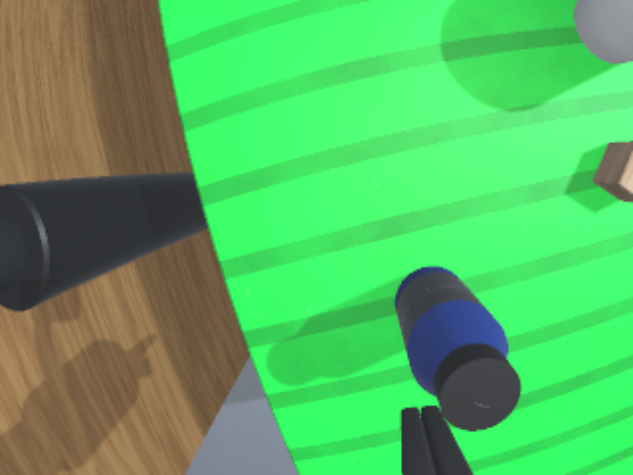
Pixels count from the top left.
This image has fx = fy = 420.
1. If I drew a straight line from the block at (630,173) to the bottle at (455,349), how long would it be?
151 mm
2. Which is at a greater distance from the camera, the bottle at (455,349) or point (378,218)?
Point (378,218)
3. Find the depth of the block at (630,173).
186 mm
4. Point (493,254) to point (244,299), how far?
151 mm
5. Say how far point (78,151) is from point (378,218).
427 mm
6. If you stretched a string from point (475,410) straight to point (266,70), how long would it be?
203 mm
